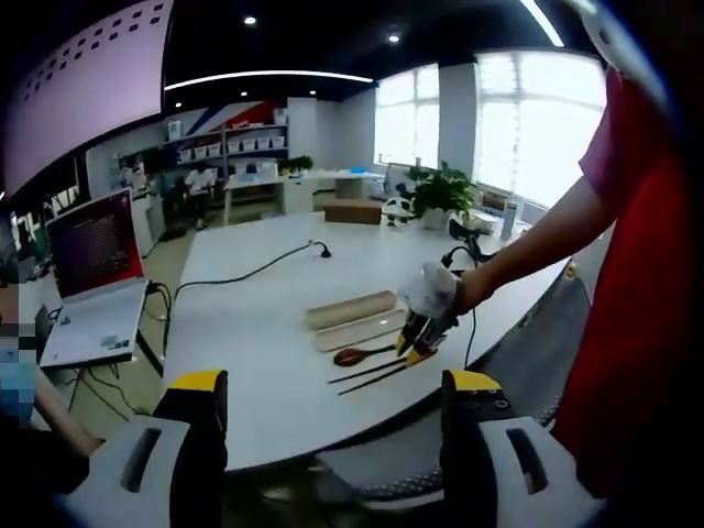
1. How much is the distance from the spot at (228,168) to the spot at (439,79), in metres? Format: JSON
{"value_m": 4.824}
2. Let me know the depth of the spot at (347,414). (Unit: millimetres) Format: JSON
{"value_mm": 331}
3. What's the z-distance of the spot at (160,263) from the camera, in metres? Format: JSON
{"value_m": 2.459}
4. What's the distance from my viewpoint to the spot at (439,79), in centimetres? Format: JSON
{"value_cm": 236.8}
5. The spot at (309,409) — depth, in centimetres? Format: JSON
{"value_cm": 33.5}
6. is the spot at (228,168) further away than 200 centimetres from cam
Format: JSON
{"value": true}
